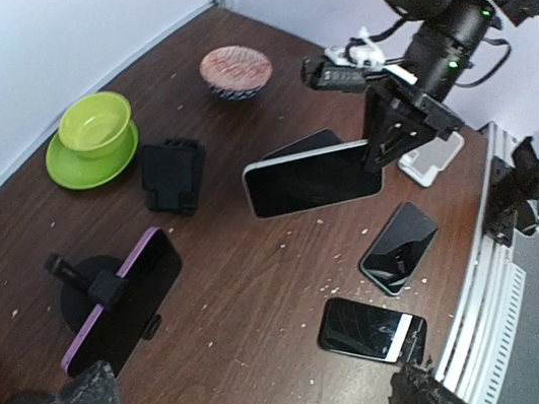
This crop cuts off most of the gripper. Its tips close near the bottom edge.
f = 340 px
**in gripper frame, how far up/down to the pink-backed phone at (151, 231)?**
down by 4.3 centimetres

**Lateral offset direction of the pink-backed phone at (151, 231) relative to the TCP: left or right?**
left

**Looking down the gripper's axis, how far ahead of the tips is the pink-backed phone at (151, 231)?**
about 17.9 centimetres

